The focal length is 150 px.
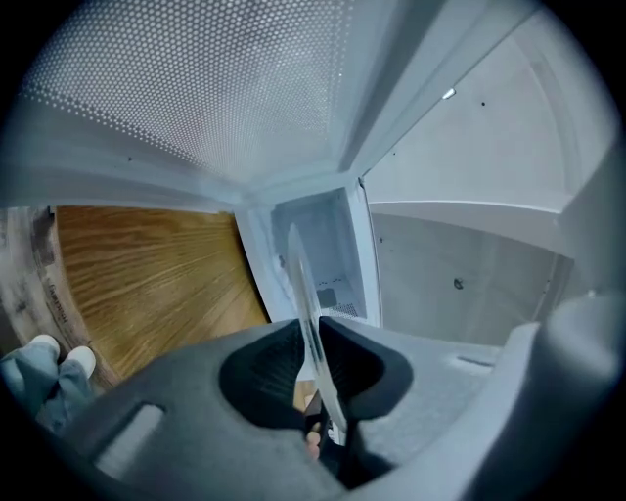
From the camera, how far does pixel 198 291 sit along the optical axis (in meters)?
0.154

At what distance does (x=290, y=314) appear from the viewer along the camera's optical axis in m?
0.331

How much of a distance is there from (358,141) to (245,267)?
0.283 meters

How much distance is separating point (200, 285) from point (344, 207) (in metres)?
0.267

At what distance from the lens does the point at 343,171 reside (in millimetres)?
186

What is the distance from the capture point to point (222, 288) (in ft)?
0.662

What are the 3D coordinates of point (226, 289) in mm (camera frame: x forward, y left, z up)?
(211, 138, -66)

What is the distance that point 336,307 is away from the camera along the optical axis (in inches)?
14.42

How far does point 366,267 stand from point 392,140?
20.9 centimetres

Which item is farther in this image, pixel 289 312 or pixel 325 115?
pixel 289 312

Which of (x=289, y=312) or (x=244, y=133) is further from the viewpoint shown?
(x=289, y=312)

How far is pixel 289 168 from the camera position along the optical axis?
0.492 ft

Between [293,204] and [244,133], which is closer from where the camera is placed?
[244,133]

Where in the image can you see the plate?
(301, 294)

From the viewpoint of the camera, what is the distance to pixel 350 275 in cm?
46.8

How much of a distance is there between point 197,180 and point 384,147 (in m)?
0.190

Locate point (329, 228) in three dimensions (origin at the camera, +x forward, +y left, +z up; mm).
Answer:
(498, -56, 65)

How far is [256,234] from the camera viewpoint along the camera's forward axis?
0.855 feet
